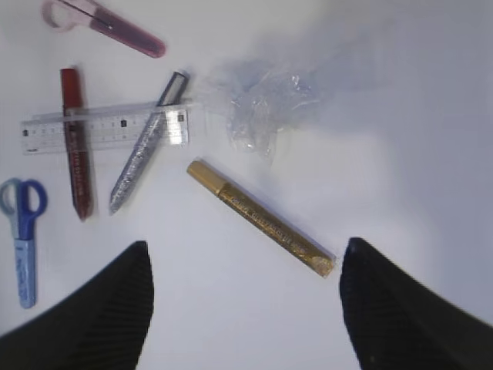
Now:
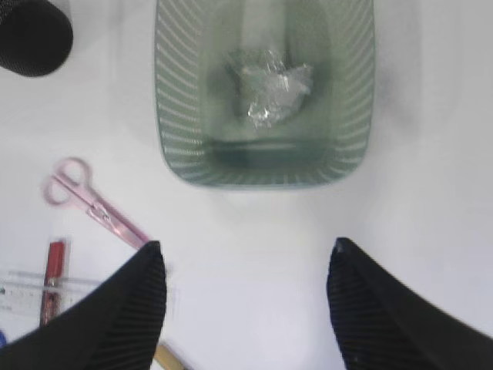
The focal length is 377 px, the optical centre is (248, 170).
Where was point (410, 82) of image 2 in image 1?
out of view
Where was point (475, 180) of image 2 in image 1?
out of view
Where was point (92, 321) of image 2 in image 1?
on the gripper
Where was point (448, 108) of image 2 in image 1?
out of view
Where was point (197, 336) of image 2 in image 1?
[238, 144]
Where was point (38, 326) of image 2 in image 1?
[71, 168]
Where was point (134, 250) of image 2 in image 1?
[149, 59]
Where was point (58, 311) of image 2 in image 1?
[86, 146]
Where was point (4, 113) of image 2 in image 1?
out of view
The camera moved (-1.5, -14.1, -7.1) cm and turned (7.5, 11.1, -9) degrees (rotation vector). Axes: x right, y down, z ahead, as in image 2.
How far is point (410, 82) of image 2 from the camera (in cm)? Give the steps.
In image 1: out of view, so can't triangulate
Depth by eye ≈ 34.1 cm
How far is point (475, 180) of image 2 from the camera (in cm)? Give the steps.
In image 1: out of view, so can't triangulate
Depth by eye ≈ 33.0 cm
